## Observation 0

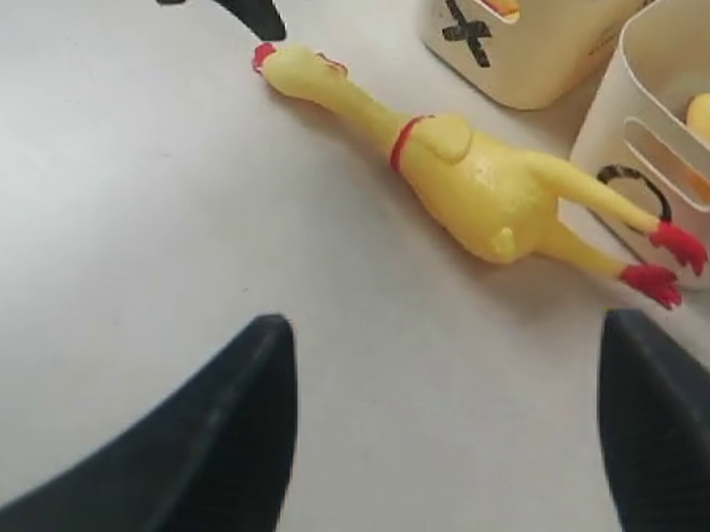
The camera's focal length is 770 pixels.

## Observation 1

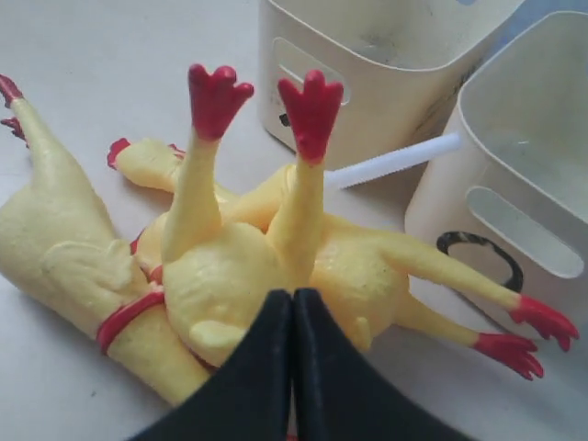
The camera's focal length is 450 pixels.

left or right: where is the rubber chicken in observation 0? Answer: right
